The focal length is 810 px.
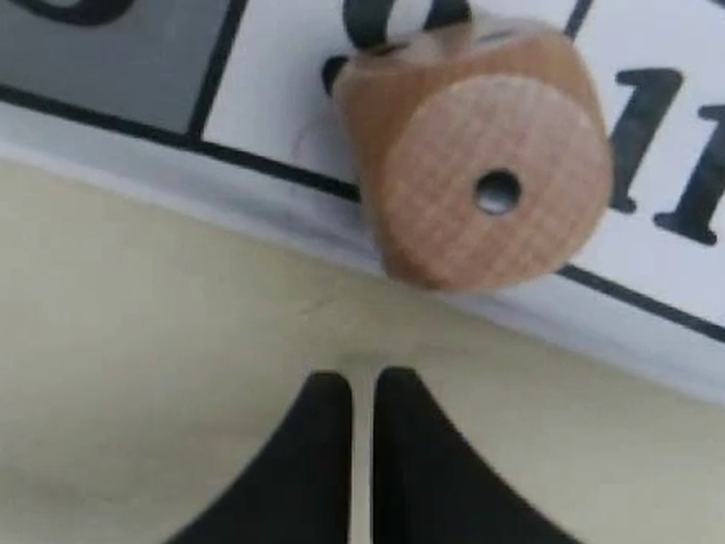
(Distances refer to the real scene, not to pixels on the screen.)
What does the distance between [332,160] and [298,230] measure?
12 mm

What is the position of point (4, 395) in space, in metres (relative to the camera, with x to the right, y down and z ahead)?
(-0.056, 0.019, 0.127)

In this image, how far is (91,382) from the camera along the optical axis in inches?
5.03

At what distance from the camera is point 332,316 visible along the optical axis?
12.9 cm

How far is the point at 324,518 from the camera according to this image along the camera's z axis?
0.254 ft

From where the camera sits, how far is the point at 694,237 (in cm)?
13.2

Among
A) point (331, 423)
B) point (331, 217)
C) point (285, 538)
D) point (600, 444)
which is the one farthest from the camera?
point (600, 444)

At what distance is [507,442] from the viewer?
0.466 ft

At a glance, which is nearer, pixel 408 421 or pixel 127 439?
pixel 408 421

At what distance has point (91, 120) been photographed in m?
0.114

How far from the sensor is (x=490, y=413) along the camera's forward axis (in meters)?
0.139

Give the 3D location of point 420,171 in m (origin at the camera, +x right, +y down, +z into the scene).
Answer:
(0.006, -0.011, 0.091)

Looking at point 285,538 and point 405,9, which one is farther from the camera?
point 405,9

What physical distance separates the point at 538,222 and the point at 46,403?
8.2 centimetres

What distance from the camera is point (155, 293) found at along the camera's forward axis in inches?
4.88

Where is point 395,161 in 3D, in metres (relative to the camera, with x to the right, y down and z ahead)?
(0.004, -0.012, 0.091)

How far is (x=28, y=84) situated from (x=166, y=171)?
0.87 inches

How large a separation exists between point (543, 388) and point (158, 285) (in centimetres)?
6.6

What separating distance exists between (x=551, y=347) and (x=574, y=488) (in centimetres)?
2.9

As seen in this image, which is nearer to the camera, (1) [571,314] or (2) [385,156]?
(2) [385,156]

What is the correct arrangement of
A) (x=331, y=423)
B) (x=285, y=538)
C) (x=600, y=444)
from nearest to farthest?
(x=285, y=538)
(x=331, y=423)
(x=600, y=444)

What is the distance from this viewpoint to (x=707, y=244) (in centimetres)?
13.3

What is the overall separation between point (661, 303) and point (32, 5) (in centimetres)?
10.6
